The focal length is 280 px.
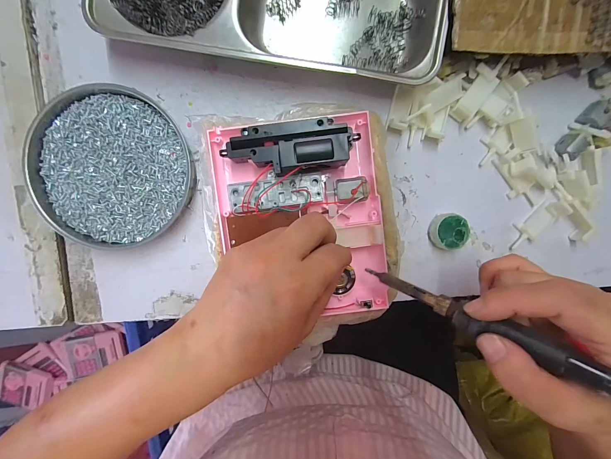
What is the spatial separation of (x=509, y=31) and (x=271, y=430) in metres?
0.37

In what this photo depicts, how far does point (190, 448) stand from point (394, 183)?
0.36 metres

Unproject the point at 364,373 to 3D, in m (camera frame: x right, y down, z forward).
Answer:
(0.070, 0.172, 0.340)

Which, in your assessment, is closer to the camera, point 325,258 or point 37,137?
point 325,258

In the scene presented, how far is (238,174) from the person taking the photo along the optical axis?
0.801 feet

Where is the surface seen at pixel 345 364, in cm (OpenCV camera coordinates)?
(4.9, 16.3, 34.3)

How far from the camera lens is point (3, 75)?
24.7 centimetres

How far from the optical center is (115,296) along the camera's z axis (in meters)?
0.28

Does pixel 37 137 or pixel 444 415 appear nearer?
pixel 37 137

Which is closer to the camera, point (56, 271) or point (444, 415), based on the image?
point (56, 271)

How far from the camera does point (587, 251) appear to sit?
0.28 metres

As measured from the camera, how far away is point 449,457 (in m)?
0.22

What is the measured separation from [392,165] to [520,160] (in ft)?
0.38

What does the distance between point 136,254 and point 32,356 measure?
1.03m

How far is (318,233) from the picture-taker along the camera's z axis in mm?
186

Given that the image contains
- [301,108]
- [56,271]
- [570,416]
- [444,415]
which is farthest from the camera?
[444,415]

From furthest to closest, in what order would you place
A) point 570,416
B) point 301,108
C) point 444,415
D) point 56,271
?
point 444,415
point 56,271
point 301,108
point 570,416

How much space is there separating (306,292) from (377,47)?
0.23 m

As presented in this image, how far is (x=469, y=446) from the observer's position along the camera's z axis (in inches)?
11.97

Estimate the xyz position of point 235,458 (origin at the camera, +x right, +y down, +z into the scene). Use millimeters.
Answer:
(-52, 169, 209)

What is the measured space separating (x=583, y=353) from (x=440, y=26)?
0.24 m

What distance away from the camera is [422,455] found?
0.20 m

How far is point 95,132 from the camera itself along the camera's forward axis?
25.0 cm
